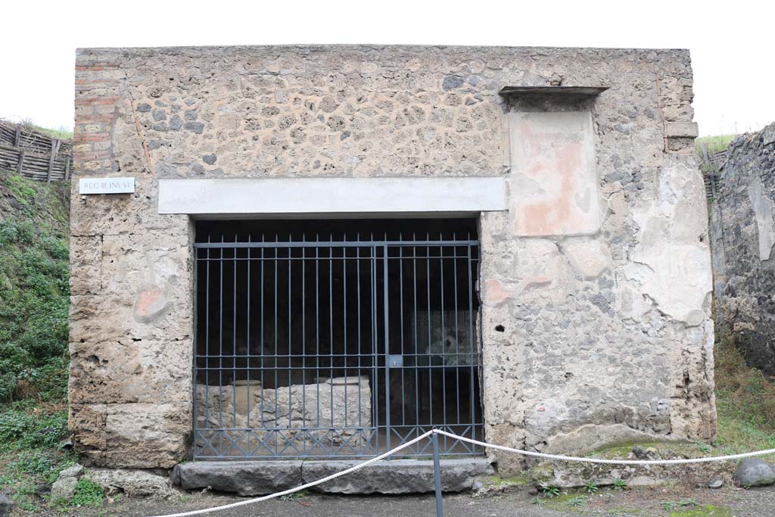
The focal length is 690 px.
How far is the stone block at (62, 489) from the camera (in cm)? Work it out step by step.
Opposite edges: (51, 488), (76, 488)
Actual size ~ 19.0 cm
Size in pixels = 76 - 51 = 25 px
Distance from the camera = focal length * actual size / size in pixels = 690 * 19.0 / 25 = 524.4 cm
